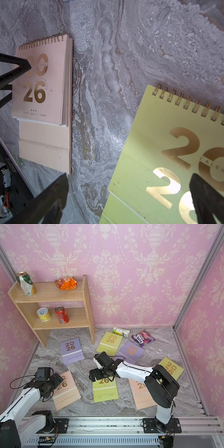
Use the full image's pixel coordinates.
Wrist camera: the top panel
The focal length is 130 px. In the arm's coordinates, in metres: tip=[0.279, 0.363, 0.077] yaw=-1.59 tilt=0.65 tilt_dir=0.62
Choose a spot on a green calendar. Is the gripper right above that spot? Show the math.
Green calendar: at (151, 139)
Where the gripper would land: (146, 160)
Gap right in the image ≈ 0.007 m
Gap up in the image ≈ 0.022 m
Image right, in the arm's axes = (cos(yaw), sin(yaw)) = (cos(-1.59), sin(-1.59)) = (-0.019, -1.000)
Image up, in the arm's axes = (-sin(yaw), cos(yaw)) = (1.000, -0.019)
Move = gap right * image right + gap up * image up = 0.007 * (-0.019, -1.000) + 0.022 * (1.000, -0.019) = (0.022, -0.007) m
Target = tip + move = (0.279, 0.363) + (0.022, -0.007) = (0.301, 0.356) m
Distance to move = sqrt(0.022^2 + (-0.007)^2) = 0.023 m
Lined up (within 0.02 m)? 0.023 >= 0.02, so no
